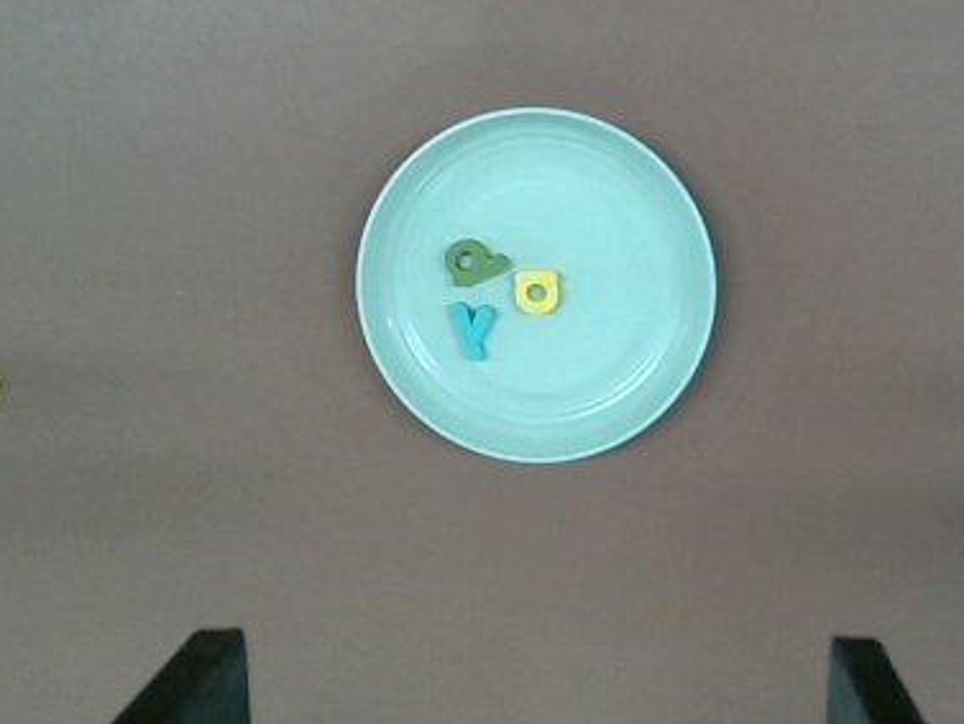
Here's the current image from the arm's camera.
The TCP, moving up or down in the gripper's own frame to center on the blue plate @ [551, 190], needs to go 74 millimetres up.
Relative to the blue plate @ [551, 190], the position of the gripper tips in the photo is lower.
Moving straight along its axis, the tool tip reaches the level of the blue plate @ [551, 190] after 405 millimetres.
